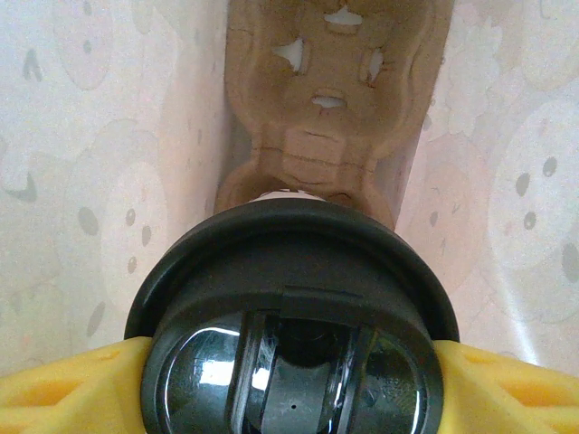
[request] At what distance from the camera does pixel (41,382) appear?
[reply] It's about 70 mm away.
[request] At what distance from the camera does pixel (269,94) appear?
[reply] It's about 196 mm away.
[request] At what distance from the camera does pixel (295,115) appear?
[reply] It's about 197 mm away.
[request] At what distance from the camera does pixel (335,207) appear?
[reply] It's about 84 mm away.
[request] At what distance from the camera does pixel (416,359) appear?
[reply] It's about 73 mm away.
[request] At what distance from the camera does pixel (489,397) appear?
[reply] It's about 63 mm away.
